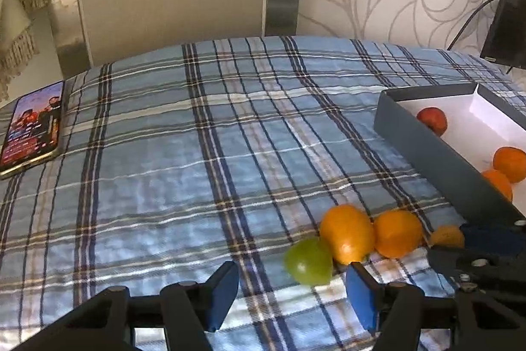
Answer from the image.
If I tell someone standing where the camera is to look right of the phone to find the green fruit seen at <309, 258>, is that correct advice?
Yes.
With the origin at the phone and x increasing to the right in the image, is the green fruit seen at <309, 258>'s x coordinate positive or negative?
Positive.
